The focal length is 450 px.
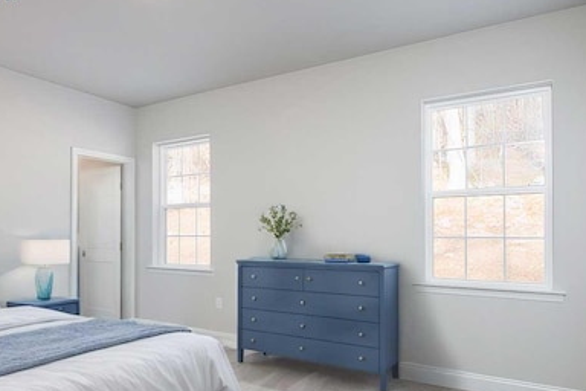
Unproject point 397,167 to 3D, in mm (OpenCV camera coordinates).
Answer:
(831, -212, 3749)

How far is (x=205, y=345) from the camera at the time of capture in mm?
2541

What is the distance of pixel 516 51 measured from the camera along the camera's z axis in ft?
11.2

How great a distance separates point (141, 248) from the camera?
525 centimetres

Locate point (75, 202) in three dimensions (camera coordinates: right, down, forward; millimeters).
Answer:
(-2265, 80, 4582)

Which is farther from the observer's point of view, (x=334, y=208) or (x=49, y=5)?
(x=334, y=208)

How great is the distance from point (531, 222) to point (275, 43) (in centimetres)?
234

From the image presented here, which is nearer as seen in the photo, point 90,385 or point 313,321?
point 90,385

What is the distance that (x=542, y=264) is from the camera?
3.27m

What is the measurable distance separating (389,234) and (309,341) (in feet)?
3.58

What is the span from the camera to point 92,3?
303 centimetres

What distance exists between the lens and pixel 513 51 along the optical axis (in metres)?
3.42

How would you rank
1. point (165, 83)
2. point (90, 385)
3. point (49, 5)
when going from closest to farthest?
point (90, 385)
point (49, 5)
point (165, 83)

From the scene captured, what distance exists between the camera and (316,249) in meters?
4.09

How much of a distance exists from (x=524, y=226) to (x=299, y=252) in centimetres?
182

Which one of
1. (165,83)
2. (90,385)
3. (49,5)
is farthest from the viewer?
(165,83)

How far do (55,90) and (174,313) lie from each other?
2.62 meters

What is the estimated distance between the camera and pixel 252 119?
15.0 feet

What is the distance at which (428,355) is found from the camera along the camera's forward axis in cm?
350

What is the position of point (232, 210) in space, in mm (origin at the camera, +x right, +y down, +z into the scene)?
(-632, 162, 4646)

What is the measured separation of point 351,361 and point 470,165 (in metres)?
1.74

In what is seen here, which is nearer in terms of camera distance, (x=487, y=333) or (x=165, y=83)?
(x=487, y=333)

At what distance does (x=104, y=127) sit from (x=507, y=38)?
396 cm
